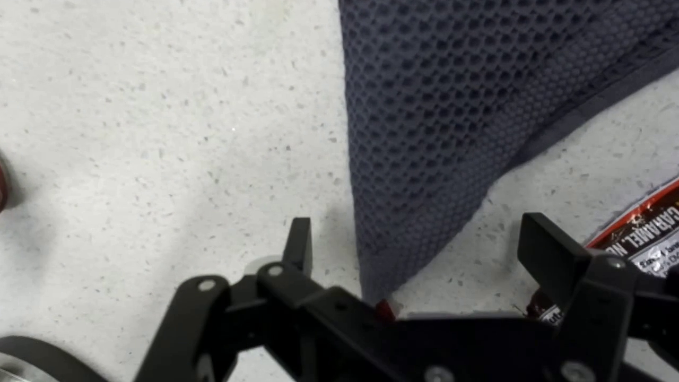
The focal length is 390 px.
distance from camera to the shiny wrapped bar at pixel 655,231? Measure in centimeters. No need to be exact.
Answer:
14 cm.
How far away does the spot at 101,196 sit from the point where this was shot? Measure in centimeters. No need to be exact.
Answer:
20 cm.
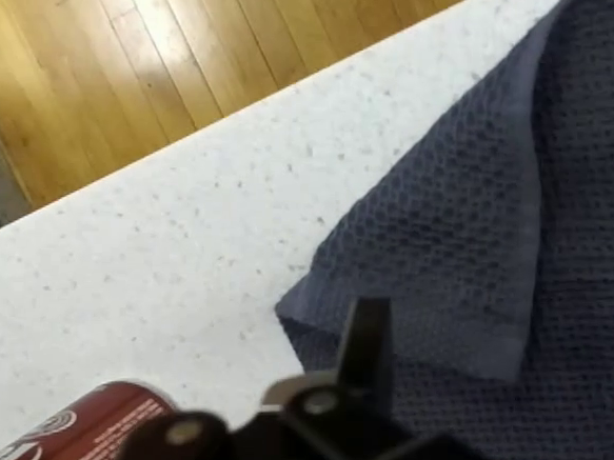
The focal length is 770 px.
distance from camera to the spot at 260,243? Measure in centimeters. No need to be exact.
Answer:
30 cm.
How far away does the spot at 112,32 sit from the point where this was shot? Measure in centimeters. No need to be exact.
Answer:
138 cm.
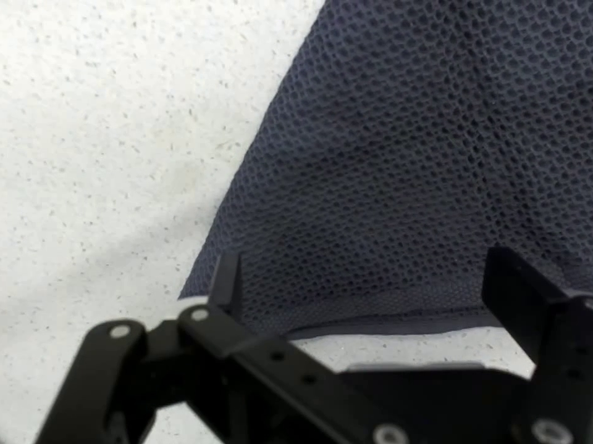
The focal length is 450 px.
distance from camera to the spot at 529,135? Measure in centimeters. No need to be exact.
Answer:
21 cm.
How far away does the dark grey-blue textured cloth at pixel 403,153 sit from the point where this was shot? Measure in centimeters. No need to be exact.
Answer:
22 cm.
